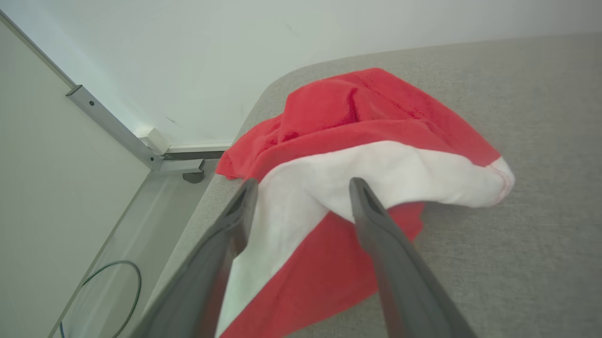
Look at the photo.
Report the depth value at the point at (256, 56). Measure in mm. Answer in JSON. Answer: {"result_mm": 488}
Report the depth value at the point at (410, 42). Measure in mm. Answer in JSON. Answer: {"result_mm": 409}
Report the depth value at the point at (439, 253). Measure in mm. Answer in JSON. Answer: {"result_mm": 145}
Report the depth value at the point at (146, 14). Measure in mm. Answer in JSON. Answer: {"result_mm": 462}
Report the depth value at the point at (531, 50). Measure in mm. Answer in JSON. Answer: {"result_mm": 258}
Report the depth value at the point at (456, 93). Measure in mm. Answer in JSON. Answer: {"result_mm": 238}
